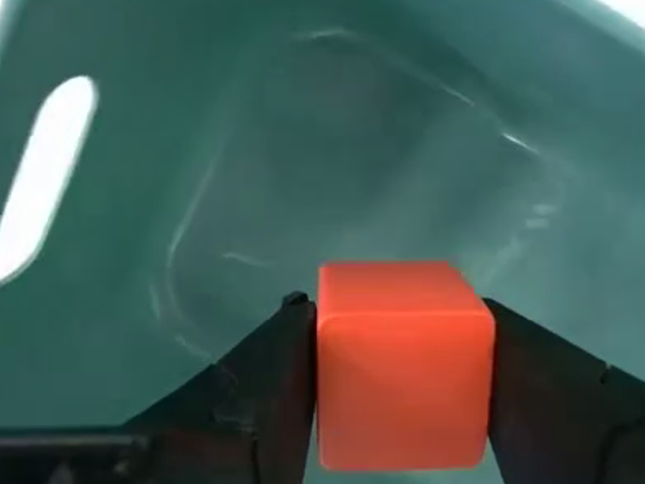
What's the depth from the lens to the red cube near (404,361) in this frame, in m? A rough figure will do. 0.09 metres
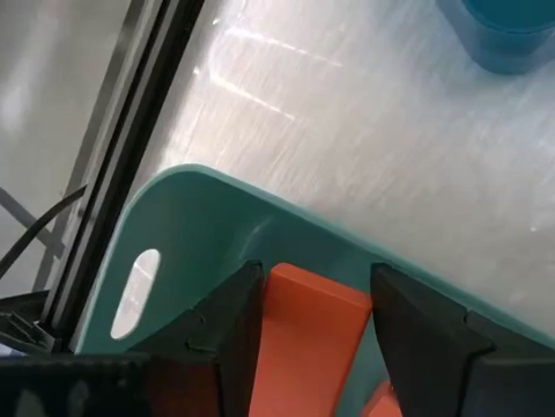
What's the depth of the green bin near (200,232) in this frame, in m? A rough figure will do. 0.20 metres
